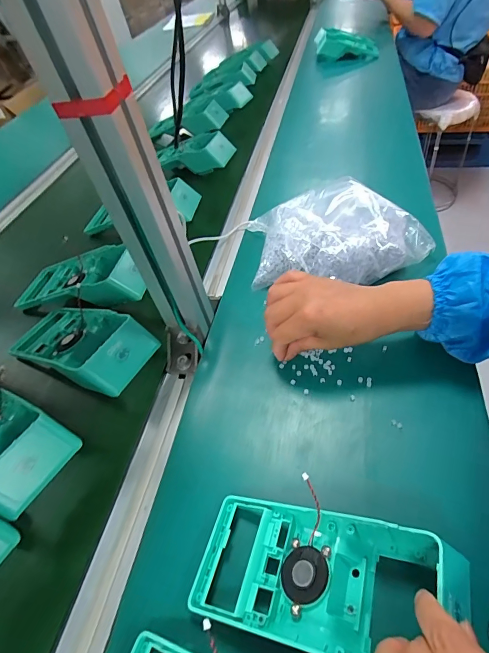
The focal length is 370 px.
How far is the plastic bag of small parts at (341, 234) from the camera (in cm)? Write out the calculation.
Edges: (247, 230), (421, 223)
Real size ~ 24.1 cm
Size in the image = sqrt((421 - 247)**2 + (230 - 223)**2) = 174 px
Distance from the camera = focal length * real size / size in the image = 370 * 24.1 / 174 = 51.2 cm
